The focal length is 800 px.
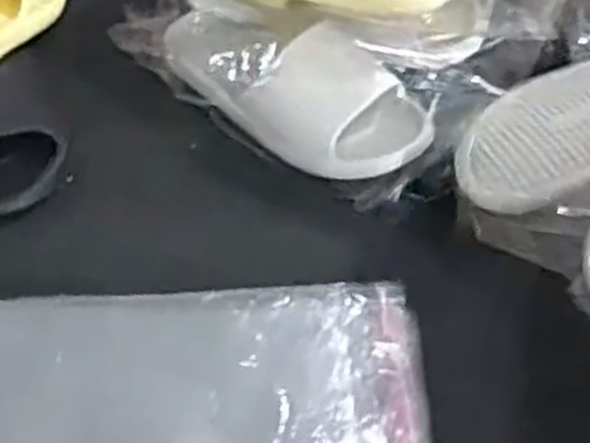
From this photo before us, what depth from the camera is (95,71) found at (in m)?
0.70

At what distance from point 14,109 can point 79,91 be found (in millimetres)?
55

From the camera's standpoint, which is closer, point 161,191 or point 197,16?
point 161,191

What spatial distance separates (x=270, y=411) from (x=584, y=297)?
212 mm

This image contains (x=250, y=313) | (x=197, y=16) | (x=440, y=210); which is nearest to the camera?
(x=250, y=313)

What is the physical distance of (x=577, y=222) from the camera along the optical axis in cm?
49.8

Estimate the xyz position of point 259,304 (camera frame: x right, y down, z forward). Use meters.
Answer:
(-0.025, 0.060, 0.562)

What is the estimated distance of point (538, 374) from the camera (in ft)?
1.84

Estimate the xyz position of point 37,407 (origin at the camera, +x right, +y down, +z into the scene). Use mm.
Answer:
(-167, 122, 510)

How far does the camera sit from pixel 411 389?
0.54 m

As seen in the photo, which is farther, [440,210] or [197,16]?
[197,16]

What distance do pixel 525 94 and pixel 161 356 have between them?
331 millimetres

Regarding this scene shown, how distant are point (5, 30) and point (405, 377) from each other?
0.42m

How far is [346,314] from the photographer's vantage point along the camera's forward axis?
564mm

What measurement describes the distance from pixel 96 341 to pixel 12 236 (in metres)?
0.15

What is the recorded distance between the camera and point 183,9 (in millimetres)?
773

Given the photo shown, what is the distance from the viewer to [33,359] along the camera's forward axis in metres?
0.53

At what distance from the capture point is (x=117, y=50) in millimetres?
722

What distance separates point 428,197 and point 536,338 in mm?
137

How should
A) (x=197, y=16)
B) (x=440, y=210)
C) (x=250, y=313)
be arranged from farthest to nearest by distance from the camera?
1. (x=197, y=16)
2. (x=440, y=210)
3. (x=250, y=313)

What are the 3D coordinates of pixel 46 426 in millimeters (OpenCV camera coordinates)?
(-160, 133, 502)

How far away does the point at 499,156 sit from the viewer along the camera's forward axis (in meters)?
0.57
